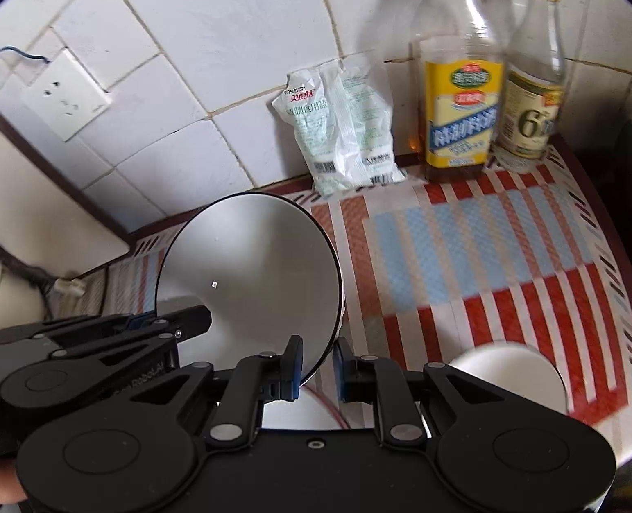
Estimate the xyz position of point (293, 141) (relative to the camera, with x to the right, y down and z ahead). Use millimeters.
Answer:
(-26, -134, 339)

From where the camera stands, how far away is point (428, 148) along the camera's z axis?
28.8cm

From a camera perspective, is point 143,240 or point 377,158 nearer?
point 377,158

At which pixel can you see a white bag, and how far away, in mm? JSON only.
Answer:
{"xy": [345, 132], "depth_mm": 290}

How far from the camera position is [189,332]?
0.496 feet

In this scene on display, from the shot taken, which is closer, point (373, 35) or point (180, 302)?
point (180, 302)

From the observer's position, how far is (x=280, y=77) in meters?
0.261

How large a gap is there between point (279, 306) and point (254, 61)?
0.750ft

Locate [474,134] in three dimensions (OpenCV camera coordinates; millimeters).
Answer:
(155, -121, 254)

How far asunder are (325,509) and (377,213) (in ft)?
1.023

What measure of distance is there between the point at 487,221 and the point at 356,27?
238 mm

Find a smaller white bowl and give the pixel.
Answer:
(509, 373)

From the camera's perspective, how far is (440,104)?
0.228 metres

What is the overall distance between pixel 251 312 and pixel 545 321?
273 mm

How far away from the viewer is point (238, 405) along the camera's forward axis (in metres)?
0.064

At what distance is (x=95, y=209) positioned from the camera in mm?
324

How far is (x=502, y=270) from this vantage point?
26.8 cm

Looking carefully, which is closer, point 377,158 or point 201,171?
point 377,158

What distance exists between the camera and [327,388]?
0.264 metres

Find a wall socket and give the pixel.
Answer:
(64,95)
